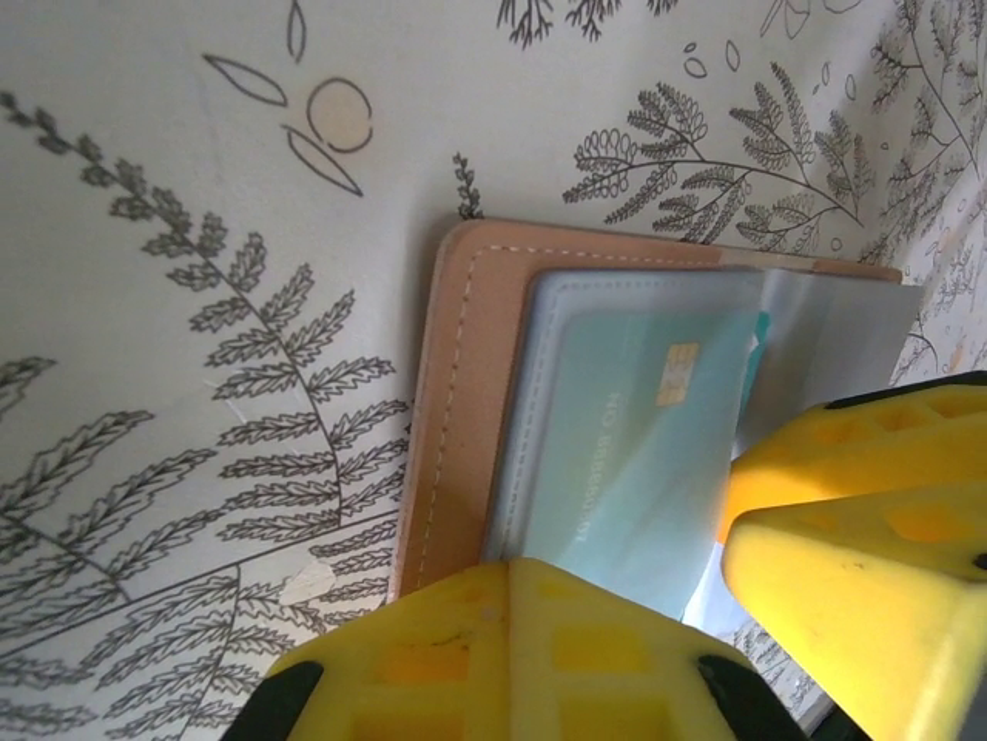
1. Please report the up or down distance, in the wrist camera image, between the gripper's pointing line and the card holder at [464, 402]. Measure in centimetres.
Up by 3.3 cm.
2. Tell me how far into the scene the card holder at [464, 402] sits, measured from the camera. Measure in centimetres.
~8.0 cm.
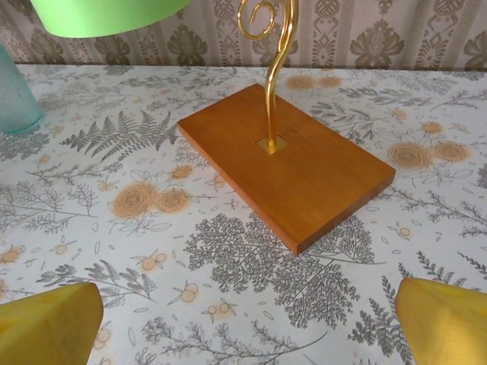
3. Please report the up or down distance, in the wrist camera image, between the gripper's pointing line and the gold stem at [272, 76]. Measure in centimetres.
Up by 4.7 cm.
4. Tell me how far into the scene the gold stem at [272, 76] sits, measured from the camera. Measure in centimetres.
~25.3 cm.
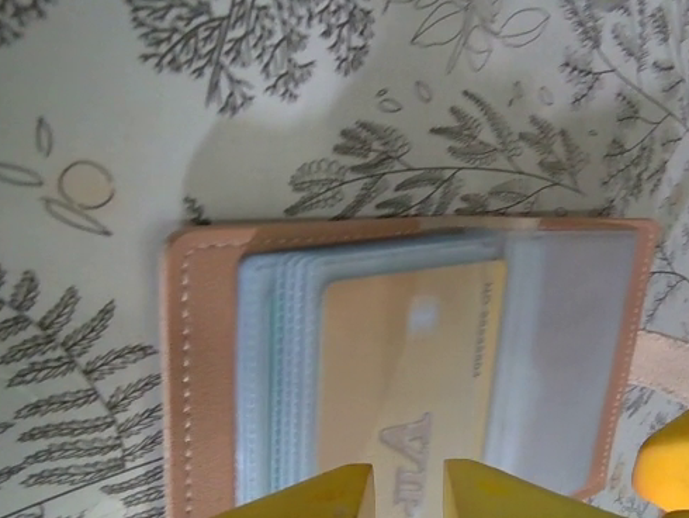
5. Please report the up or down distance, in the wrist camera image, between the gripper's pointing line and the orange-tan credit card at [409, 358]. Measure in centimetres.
Up by 0.6 cm.
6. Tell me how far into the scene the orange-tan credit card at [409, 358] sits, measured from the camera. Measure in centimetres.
~12.0 cm.
